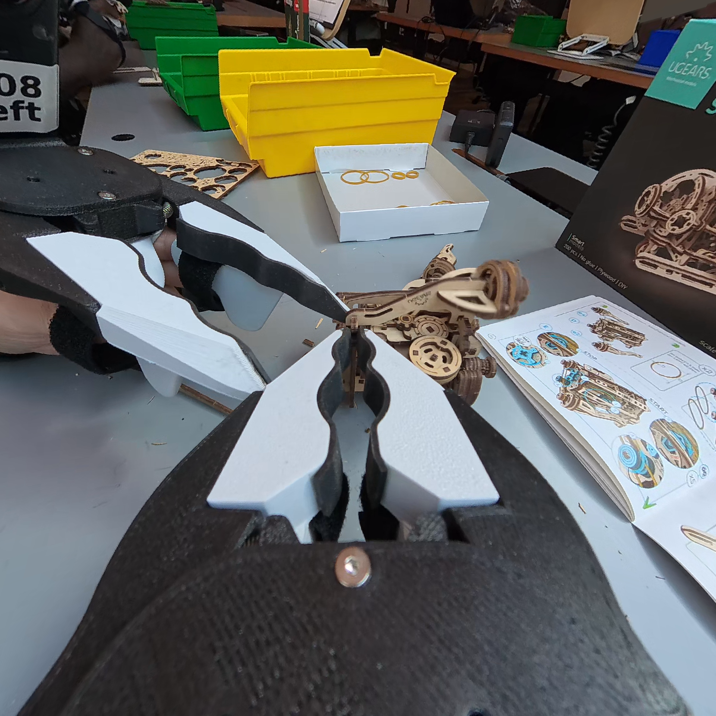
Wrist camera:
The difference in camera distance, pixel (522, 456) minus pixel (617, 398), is -13 cm.
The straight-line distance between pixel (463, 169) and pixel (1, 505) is 60 cm.
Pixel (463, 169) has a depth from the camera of 47 cm.
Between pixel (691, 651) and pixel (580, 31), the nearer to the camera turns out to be pixel (691, 651).
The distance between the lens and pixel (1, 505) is 16 cm.
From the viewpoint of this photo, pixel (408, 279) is 29 cm away.
